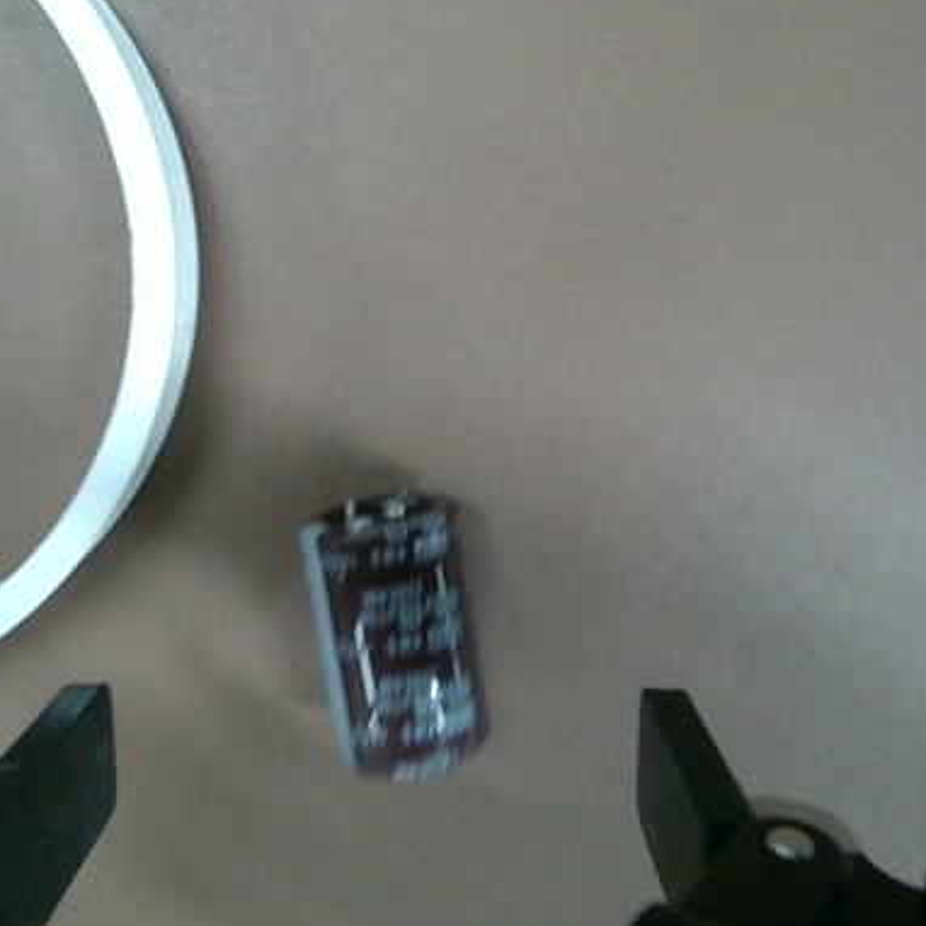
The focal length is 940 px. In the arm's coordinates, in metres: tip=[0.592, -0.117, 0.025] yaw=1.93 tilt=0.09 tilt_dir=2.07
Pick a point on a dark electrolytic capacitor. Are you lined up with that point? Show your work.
Dark electrolytic capacitor: pixel (398, 633)
Going straight down, the gripper lands at: (374, 730)
Gap right in the picture ≈ 0.005 m
Gap up in the picture ≈ 0.017 m
Picture right, in the arm's axes = (cos(yaw), sin(yaw)) = (cos(1.93), sin(1.93)) = (-0.352, 0.936)
Picture up, in the arm's axes = (-sin(yaw), cos(yaw)) = (-0.936, -0.352)
Move = gap right × picture right + gap up × picture up = 0.005 × (-0.352, 0.936) + 0.017 × (-0.936, -0.352) = (-0.018, -0.001) m
Target = tip + move = (0.592, -0.117) + (-0.018, -0.001) = (0.574, -0.118) m
Distance to move = √((-0.018)² + (-0.001)²) = 0.018 m
Lined up (within 0.02 m)? 0.018 < 0.02, so yes
